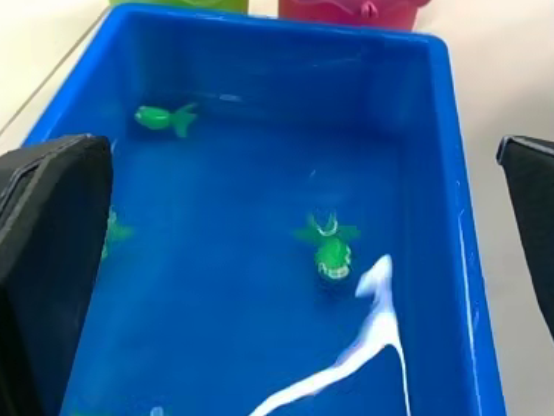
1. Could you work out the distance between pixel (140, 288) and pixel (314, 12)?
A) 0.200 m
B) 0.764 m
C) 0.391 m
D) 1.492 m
A
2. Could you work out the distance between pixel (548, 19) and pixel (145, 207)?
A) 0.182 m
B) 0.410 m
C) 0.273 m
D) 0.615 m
B
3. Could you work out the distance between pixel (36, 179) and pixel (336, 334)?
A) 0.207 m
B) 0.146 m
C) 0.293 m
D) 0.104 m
A
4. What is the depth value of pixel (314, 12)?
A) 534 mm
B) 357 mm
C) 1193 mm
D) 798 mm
B
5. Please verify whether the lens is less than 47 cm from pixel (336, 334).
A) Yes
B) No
A
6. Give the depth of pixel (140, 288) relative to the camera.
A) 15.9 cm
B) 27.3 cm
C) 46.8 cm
B
